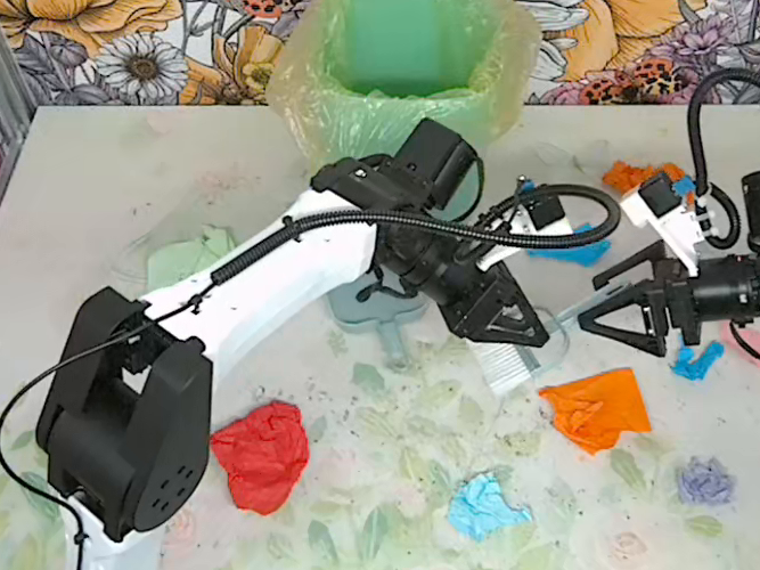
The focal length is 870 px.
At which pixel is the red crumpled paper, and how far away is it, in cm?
(263, 452), 88.7 cm
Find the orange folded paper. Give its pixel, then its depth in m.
(595, 412), 0.913 m
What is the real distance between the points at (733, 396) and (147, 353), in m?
0.684
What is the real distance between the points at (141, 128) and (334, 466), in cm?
57.2
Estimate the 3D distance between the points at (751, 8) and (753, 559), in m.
0.684
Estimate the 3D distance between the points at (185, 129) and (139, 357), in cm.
72.1
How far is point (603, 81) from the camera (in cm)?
124.3
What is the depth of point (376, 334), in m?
1.000
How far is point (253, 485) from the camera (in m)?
0.856
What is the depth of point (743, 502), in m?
0.890
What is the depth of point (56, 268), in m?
1.057
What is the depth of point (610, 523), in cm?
87.5
